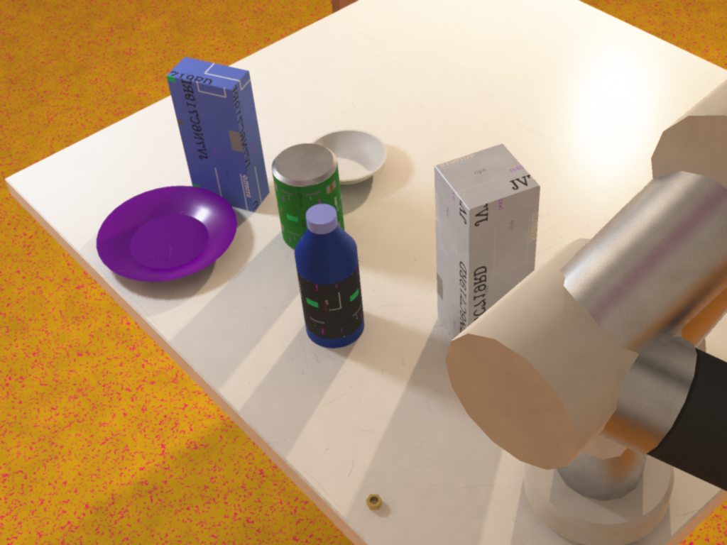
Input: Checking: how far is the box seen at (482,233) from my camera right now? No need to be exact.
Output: 97 centimeters from the camera.
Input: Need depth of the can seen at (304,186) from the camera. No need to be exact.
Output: I'd say 115 centimeters.
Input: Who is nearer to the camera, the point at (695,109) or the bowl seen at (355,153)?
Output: The closer one is the point at (695,109).
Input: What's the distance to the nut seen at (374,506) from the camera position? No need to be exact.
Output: 97 centimeters.
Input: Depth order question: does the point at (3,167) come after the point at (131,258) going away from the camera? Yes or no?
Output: yes
